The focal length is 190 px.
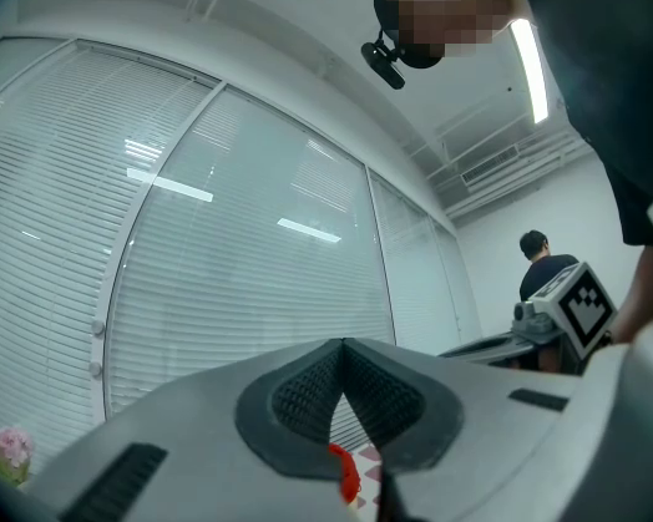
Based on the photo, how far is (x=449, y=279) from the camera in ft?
5.899

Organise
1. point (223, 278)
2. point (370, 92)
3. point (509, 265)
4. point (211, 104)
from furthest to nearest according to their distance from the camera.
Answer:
1. point (509, 265)
2. point (370, 92)
3. point (211, 104)
4. point (223, 278)

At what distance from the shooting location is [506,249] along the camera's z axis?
7.036 feet

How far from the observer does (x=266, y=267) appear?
0.620 meters

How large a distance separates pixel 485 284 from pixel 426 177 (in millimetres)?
1949

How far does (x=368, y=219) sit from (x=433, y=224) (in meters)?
1.371

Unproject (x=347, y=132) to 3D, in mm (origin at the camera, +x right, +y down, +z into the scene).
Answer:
(157, -1040, 1314)

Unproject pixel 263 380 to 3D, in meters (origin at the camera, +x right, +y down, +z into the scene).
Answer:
(-0.025, 0.047, 0.067)

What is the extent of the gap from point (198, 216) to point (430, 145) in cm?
317.6

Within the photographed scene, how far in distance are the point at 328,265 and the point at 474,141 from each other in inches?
133.97

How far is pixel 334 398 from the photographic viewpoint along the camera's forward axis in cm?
9.2

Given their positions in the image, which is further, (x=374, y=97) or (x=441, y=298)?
(x=374, y=97)

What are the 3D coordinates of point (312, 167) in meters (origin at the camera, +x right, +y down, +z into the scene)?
(-0.080, -0.490, 0.914)

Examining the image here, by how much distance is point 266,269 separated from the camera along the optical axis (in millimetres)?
618

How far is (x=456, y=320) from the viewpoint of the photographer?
1.615m

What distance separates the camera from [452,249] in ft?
7.616

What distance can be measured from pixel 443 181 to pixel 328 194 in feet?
10.357

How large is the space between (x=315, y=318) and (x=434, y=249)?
1591 millimetres

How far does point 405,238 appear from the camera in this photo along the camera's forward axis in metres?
1.366

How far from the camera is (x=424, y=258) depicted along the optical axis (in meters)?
1.499

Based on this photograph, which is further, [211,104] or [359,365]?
[211,104]

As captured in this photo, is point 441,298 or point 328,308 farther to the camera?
point 441,298

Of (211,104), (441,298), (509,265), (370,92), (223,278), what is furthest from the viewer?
(509,265)
